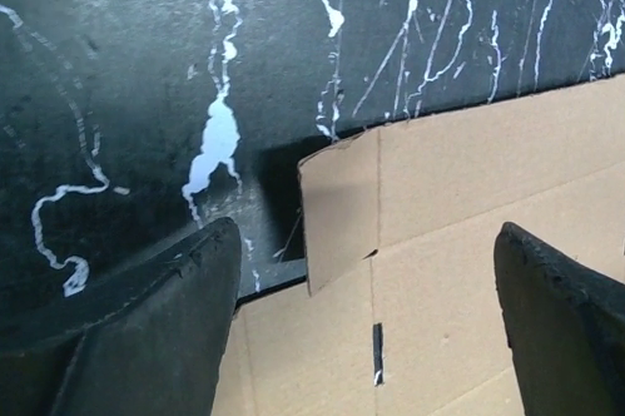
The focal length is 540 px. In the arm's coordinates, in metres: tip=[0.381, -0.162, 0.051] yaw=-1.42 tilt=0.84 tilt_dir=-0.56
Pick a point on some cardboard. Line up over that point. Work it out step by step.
Cardboard: at (584, 161)
Going straight down, the gripper lands at: (324, 207)
Offset right in the picture ≈ 0.151 m
Offset up in the picture ≈ -0.012 m, ignoring height (the point only appears above the landing spot because of the viewpoint)
Picture right, in the arm's axes = (cos(yaw), sin(yaw)) = (cos(-1.42), sin(-1.42)) = (0.150, -0.989)
Picture up, in the arm's axes = (-sin(yaw), cos(yaw)) = (0.989, 0.150)
Move = offset right × picture right + offset up × picture up = 0.151 × (0.150, -0.989) + (-0.012) × (0.989, 0.150) = (0.011, -0.151) m
Target = tip + move = (0.381, -0.162) + (0.011, -0.151) = (0.392, -0.313) m
Distance to move = √(0.011² + (-0.151)²) = 0.151 m
Already lined up (within 0.02 m)? 0.151 ≥ 0.02, so no
